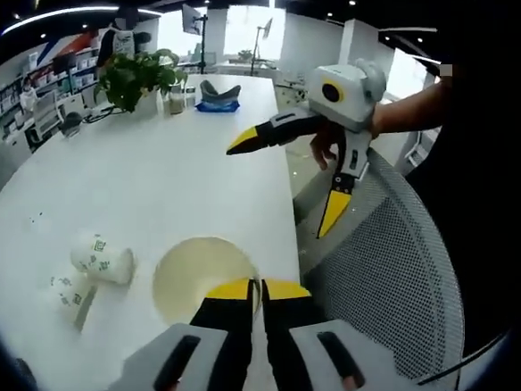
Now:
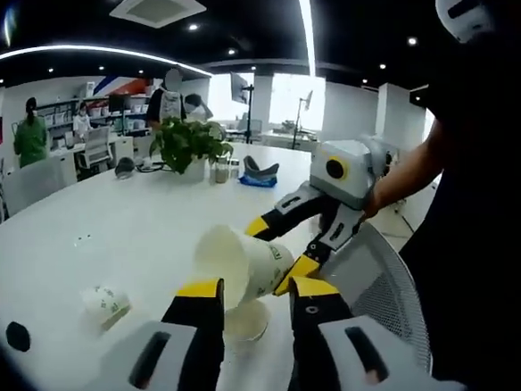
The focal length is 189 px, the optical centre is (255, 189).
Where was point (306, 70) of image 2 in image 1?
[265, 2]
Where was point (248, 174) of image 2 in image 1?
[206, 100]
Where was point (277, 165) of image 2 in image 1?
[238, 87]
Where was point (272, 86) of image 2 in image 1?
[227, 18]
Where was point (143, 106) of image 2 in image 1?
[89, 60]
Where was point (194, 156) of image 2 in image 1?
[143, 90]
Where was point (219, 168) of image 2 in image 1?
[174, 98]
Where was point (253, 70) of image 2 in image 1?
[207, 3]
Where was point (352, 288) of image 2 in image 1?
[351, 220]
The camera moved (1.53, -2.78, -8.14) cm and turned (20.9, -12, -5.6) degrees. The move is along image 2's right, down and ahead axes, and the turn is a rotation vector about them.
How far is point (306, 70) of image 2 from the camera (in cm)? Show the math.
Match in image 1: (265, 2)
Lens distortion: too large to triangulate
Depth by eye ≈ 475.5 cm
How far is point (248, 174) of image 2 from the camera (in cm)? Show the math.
Match in image 1: (206, 100)
Lens distortion: too large to triangulate
Depth by eye ≈ 87.1 cm
